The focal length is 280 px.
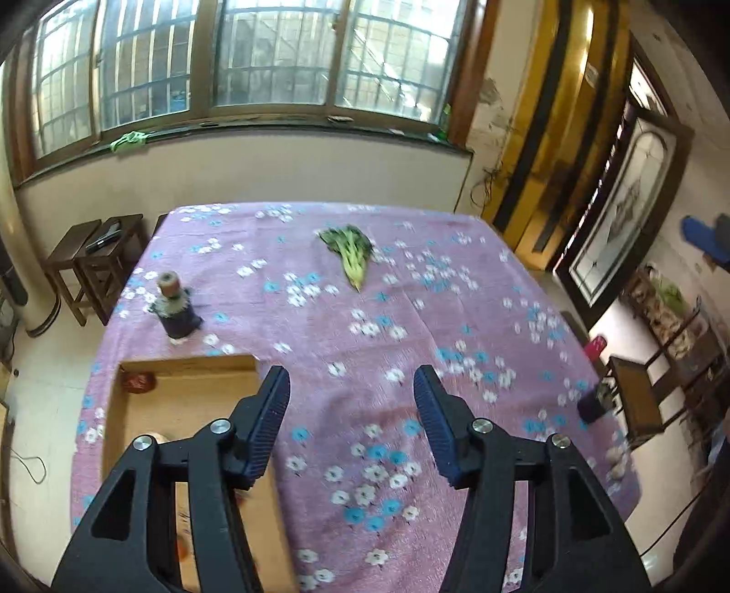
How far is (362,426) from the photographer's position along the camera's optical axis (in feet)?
1.048

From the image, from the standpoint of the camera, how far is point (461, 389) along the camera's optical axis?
1.221ft

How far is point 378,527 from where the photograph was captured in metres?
0.229

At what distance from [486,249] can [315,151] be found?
2.916 ft

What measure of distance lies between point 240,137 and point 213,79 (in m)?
0.377

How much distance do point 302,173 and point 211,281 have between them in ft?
3.089

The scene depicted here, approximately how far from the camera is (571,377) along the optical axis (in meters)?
0.407

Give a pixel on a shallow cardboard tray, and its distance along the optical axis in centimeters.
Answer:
(183, 402), 29.5 centimeters

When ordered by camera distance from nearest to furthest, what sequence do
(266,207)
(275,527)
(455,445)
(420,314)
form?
(455,445)
(275,527)
(420,314)
(266,207)

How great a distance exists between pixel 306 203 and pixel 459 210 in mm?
1179

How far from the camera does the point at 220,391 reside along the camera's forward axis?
319mm

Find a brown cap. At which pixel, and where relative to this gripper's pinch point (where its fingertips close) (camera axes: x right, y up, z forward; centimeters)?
(169,285), offset (-24.4, 5.4, 19.3)

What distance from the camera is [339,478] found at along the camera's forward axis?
0.884 feet

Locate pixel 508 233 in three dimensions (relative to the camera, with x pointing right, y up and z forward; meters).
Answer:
(0.895, 0.377, 1.399)

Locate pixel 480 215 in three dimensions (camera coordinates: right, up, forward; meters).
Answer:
(0.804, 0.525, 1.572)

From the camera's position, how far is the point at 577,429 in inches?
12.89

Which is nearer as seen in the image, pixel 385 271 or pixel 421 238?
pixel 385 271

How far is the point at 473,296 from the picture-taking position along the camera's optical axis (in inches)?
20.97

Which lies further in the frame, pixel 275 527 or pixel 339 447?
pixel 339 447

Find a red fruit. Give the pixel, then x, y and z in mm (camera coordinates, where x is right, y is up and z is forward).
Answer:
[137, 381], at (-278, -107, 276)

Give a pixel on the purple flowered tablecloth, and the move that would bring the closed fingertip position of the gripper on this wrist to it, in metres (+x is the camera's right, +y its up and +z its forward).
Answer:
[411, 319], offset (0.100, 0.000, 0.330)
